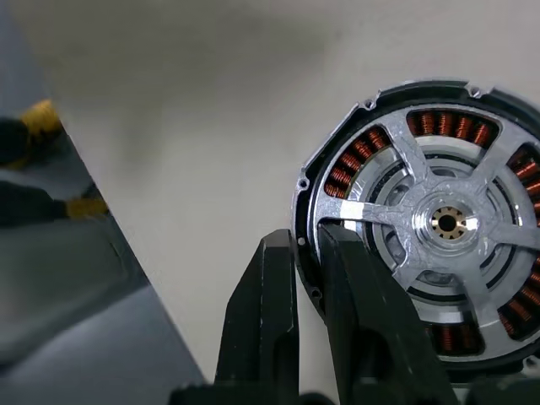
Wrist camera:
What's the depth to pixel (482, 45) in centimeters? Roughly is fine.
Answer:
About 13 centimeters
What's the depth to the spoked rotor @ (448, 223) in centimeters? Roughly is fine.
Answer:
About 9 centimeters
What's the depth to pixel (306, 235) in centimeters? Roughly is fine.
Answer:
About 10 centimeters
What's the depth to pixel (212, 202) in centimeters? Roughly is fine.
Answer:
About 13 centimeters
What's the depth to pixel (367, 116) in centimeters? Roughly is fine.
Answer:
About 10 centimeters
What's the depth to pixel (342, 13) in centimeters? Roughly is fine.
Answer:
About 14 centimeters
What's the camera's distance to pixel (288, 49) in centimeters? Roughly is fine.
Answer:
About 14 centimeters
